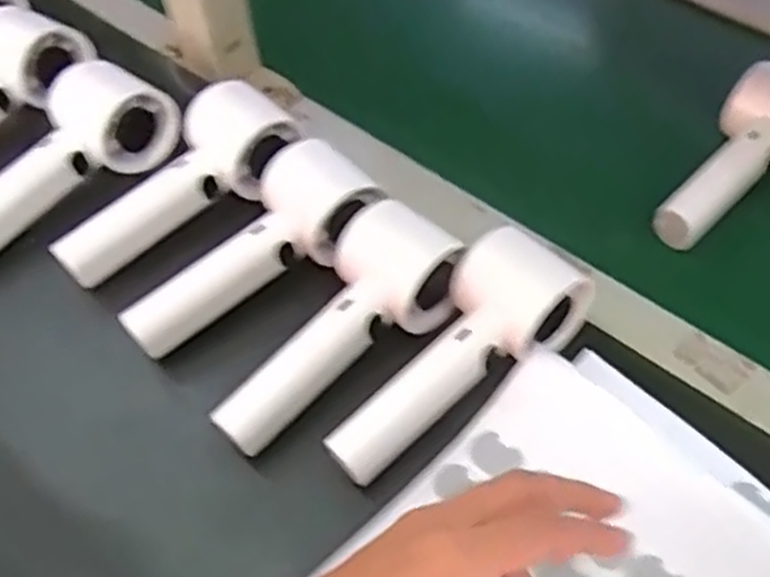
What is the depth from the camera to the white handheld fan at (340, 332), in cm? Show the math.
Opposite edges: (420, 215), (247, 455)
Real size across the line of sight ≈ 15.9 cm
Apparent size = √((420 − 247)² + (455 − 215)²) = 296 px
Focal length ≈ 810 px
Distance = focal length × real size ÷ apparent size = 810 × 15.9 ÷ 296 = 43.5 cm
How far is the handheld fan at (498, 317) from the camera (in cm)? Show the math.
Opposite edges: (542, 244), (361, 486)
Real size across the line of sight ≈ 15.9 cm
Apparent size = √((542 − 361)² + (486 − 244)²) = 302 px
Distance = focal length × real size ÷ apparent size = 810 × 15.9 ÷ 302 = 42.6 cm
